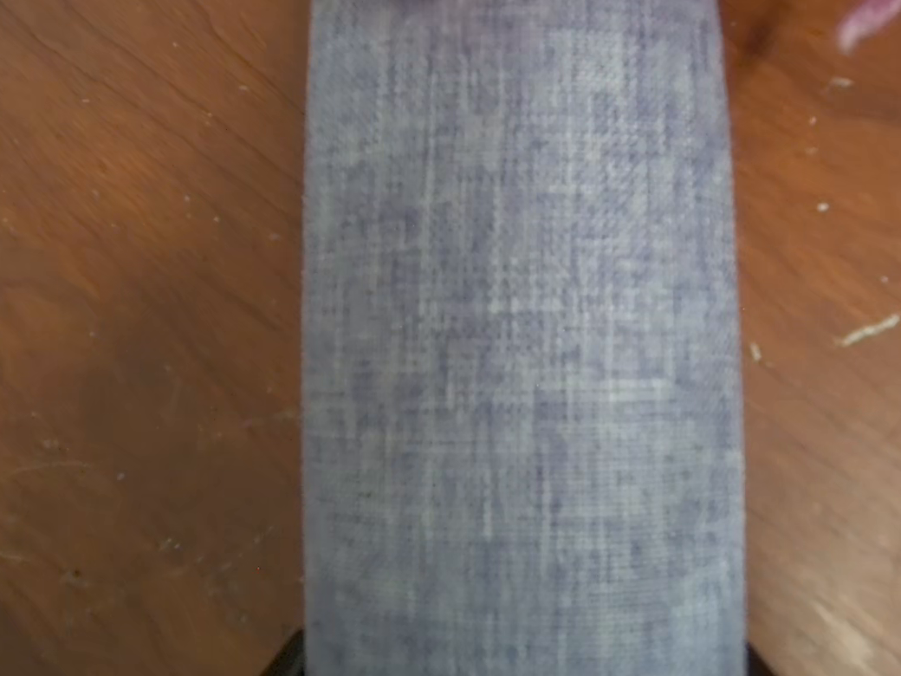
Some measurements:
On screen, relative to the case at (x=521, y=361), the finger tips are lower.
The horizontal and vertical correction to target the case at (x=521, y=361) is 0.0 inches right and 2.0 inches up.
